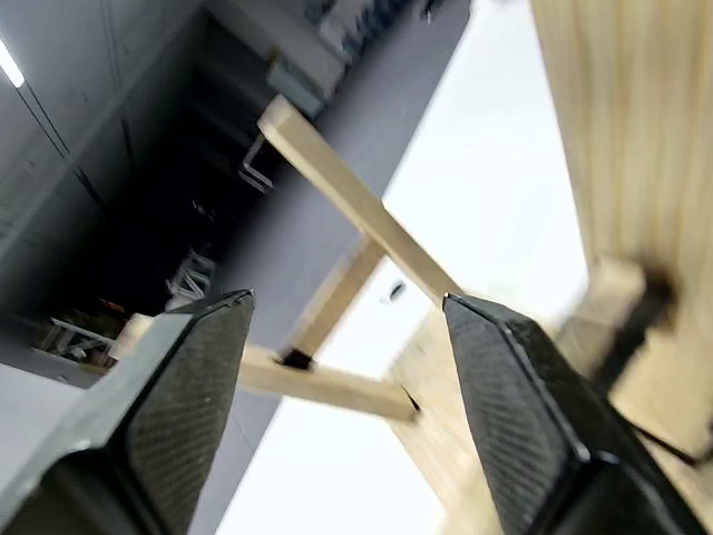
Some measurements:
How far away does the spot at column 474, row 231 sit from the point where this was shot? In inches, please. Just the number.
14.7
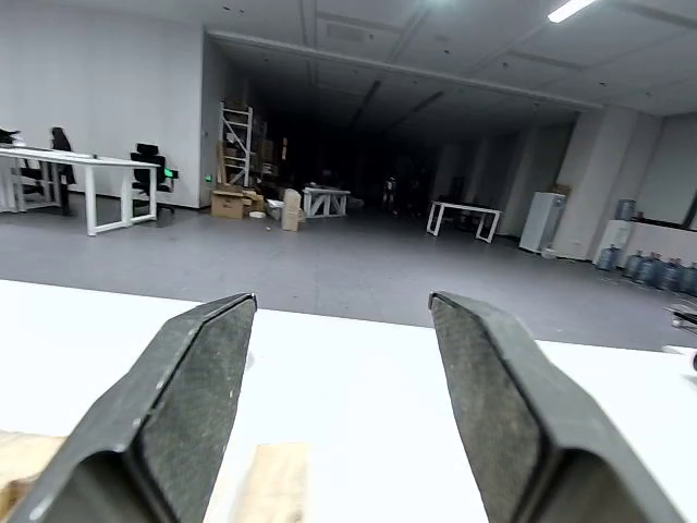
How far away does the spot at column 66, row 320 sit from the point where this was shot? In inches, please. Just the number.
14.3
